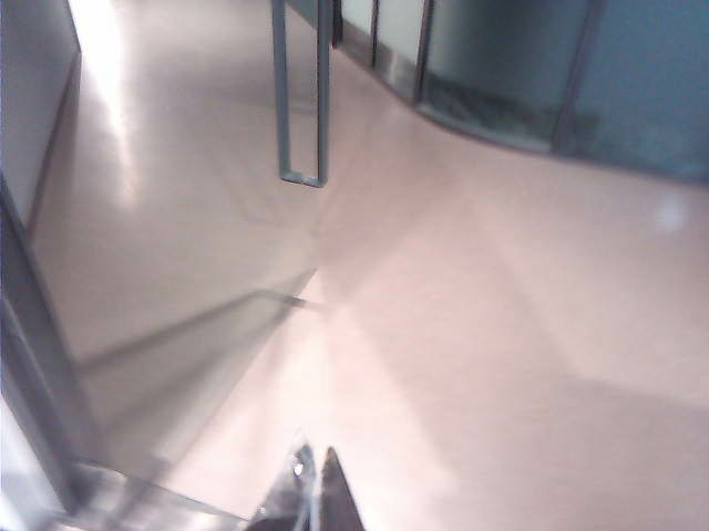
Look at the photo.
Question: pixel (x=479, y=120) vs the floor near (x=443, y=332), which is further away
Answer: Pixel (x=479, y=120).

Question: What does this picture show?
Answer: It shows an indoor space with a shiny pale floor crossed by light and shadows, a long rectangular metal handle near the top, a curved wall of glassy panels on the right, and a gripper's pointed tips at the bottom.

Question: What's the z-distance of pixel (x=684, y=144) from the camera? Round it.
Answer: Somewhere near 8 feet.

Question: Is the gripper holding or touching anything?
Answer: No, the gripper doesn't appear to be holding or touching anything.

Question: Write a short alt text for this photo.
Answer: A smooth, pale floor beside a curved, dark-framed glass wall, with a gripper's tips at the bottom edge.

